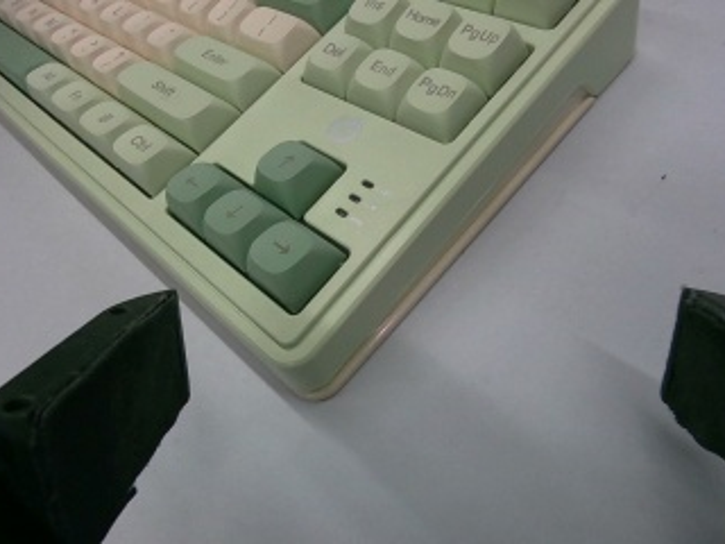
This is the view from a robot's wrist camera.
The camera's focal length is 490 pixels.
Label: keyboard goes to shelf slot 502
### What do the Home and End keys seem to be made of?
Plastic

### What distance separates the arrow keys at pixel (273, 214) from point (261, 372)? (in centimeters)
4.2 centimeters

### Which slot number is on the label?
The label says slot 502.

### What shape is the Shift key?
A rounded rectangle

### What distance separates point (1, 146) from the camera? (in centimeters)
22.0 centimeters

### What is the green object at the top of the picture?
A computer keyboard

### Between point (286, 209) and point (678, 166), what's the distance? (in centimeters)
10.9 centimeters

